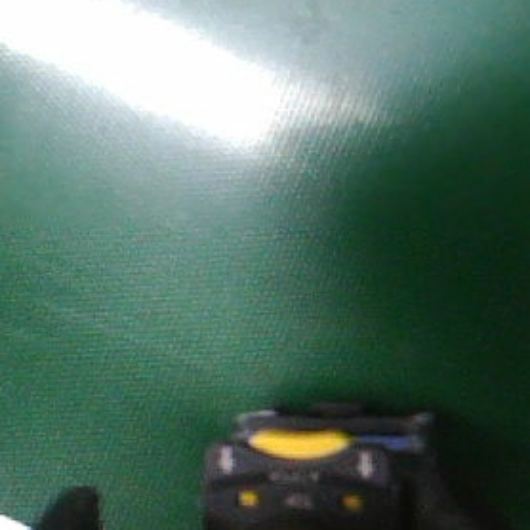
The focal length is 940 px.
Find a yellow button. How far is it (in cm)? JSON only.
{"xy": [286, 445], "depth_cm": 12.5}
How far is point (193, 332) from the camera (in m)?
0.159
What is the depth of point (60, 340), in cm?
16.4
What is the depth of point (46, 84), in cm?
15.8
